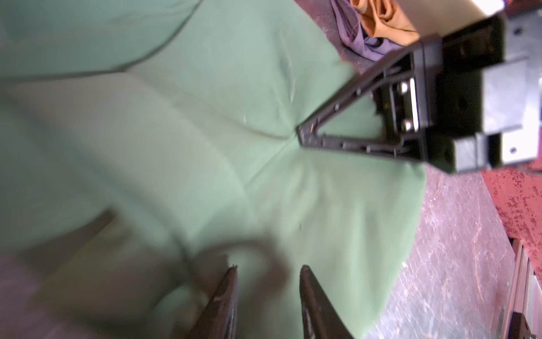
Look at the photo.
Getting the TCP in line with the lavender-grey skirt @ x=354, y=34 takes 4.2 in to the right and 4.7 in up.
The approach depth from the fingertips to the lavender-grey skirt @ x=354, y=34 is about 8.6 in.
